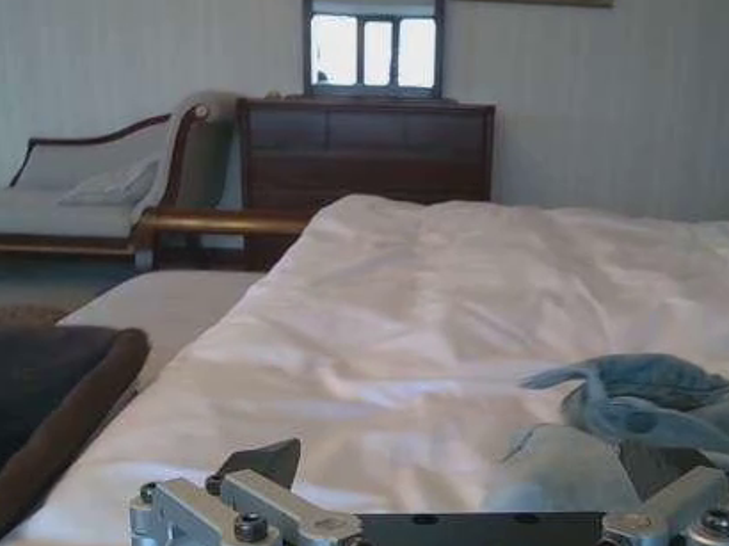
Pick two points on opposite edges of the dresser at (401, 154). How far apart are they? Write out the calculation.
Real size ≈ 113.6 cm
Opposite edges: (242, 154), (491, 154)
Size in the image = 491 - 242 = 249 px
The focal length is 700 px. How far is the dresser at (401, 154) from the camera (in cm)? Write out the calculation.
Distance = focal length * real size / size in the image = 700 * 113.6 / 249 = 319.4 cm
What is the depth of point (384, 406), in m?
0.596
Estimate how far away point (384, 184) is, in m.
3.243
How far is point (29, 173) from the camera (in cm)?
355.5
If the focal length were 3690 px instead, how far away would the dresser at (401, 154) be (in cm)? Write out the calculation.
Distance = focal length * real size / size in the image = 3690 * 113.6 / 249 = 1683.5 cm
